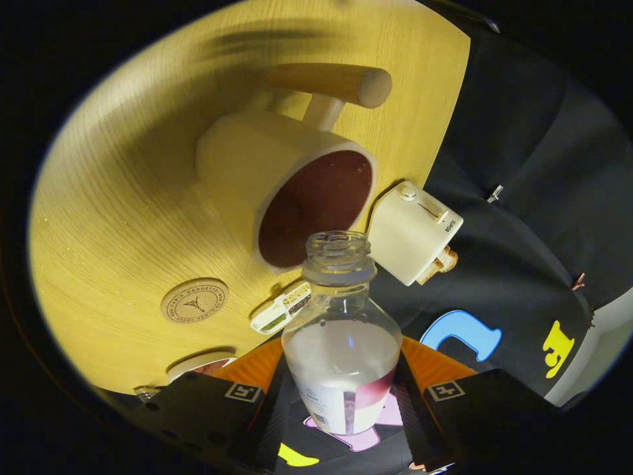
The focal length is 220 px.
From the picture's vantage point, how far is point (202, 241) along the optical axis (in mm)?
182

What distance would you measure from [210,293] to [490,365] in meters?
0.877

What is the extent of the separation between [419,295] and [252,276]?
0.562m

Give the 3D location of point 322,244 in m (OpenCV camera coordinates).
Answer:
(0.003, 0.003, 0.090)

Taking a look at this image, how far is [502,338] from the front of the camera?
48.1cm

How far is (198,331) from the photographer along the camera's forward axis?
0.269 metres

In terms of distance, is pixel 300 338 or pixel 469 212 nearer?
pixel 300 338

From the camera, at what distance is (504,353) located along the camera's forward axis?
445 millimetres

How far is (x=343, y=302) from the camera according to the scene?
0.092 meters

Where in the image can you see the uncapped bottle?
[341,343]

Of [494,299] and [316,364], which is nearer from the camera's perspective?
[316,364]

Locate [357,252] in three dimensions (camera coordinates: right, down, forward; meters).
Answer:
(0.017, 0.007, 0.090)

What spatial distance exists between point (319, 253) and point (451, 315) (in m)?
0.713

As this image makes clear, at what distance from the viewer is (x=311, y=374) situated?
84 millimetres

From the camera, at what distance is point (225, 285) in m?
0.251

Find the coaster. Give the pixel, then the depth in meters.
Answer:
[194,300], 0.218 meters

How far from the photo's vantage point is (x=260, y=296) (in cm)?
34.3

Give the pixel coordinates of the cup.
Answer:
[288,190]

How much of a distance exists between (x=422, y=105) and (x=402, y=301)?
61.6 centimetres

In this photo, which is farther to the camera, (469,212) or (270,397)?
(469,212)
